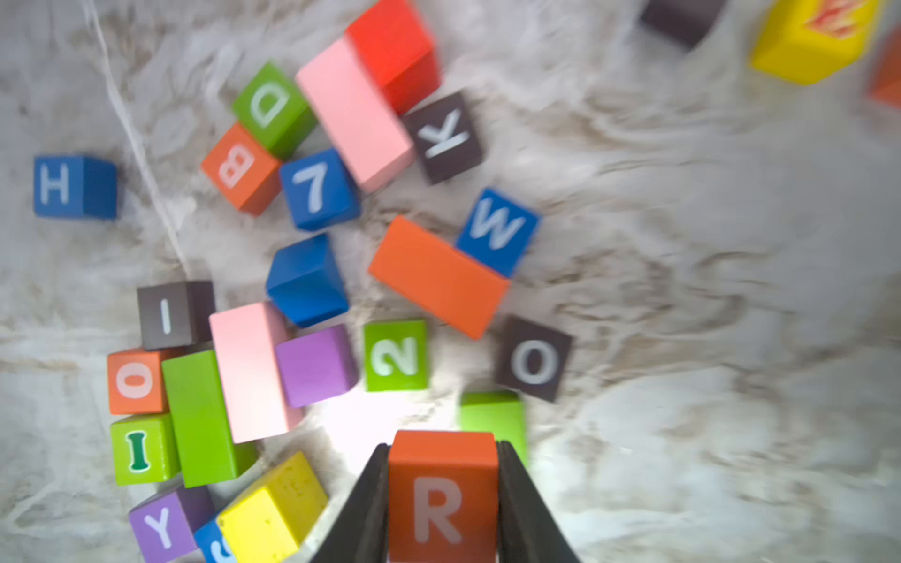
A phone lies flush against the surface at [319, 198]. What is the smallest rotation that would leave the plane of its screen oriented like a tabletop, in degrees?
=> 0
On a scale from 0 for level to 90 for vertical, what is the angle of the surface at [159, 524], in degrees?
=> 1
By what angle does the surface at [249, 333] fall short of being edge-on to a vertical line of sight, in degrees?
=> 89
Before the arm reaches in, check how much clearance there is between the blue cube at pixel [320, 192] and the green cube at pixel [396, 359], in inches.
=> 2
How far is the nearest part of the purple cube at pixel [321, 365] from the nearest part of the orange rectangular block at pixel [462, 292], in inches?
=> 1
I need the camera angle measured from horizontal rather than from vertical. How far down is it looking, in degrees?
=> 86
